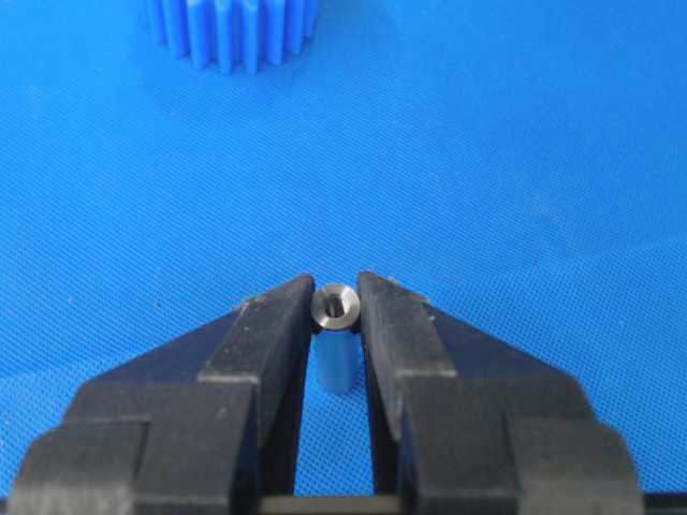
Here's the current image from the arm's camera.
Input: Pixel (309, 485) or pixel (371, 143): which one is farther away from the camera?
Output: pixel (371, 143)
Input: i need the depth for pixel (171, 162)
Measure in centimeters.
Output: 22.6
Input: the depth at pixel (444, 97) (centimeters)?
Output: 25.2
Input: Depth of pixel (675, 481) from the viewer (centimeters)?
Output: 18.7
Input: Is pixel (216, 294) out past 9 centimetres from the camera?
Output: Yes
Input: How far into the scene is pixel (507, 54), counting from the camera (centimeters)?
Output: 26.6
